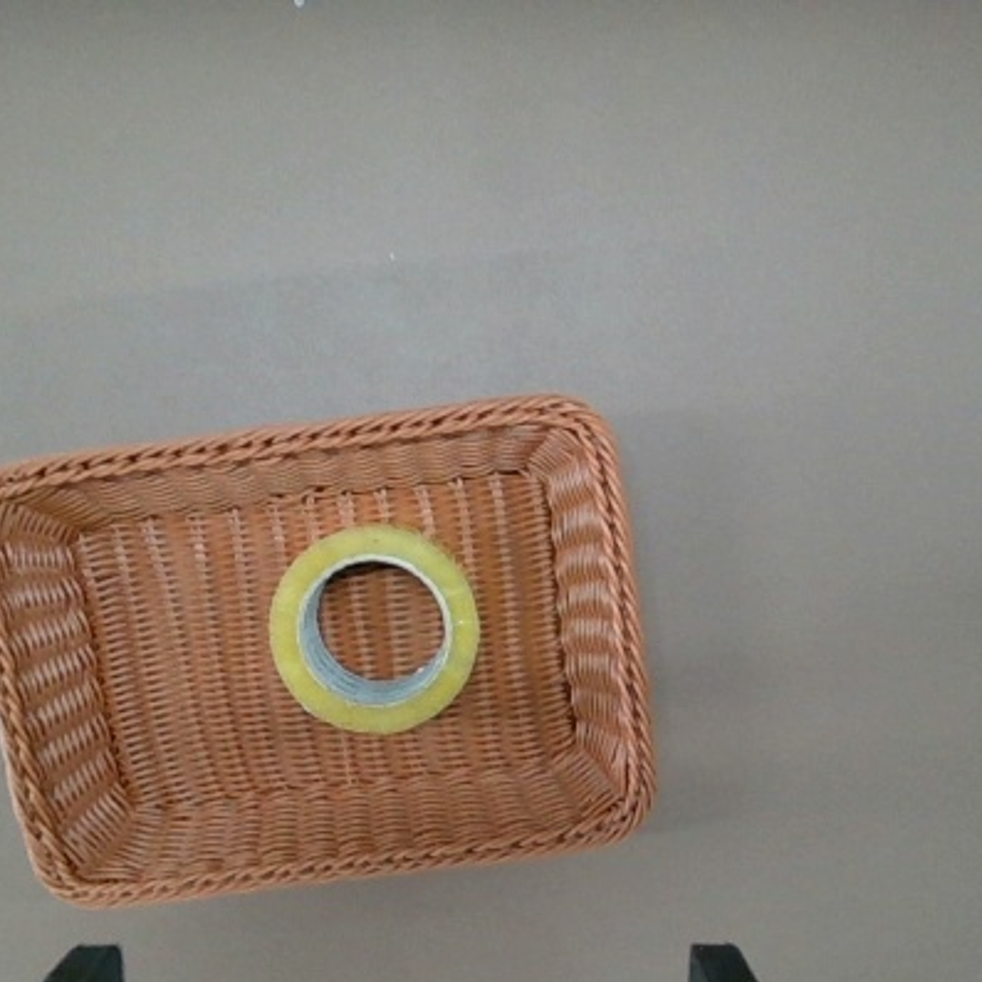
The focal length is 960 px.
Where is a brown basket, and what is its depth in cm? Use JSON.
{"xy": [169, 768], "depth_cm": 57.4}
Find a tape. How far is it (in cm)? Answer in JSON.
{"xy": [345, 698], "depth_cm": 52.3}
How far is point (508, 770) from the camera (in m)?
0.574
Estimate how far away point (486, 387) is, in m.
0.551
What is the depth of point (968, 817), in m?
0.587
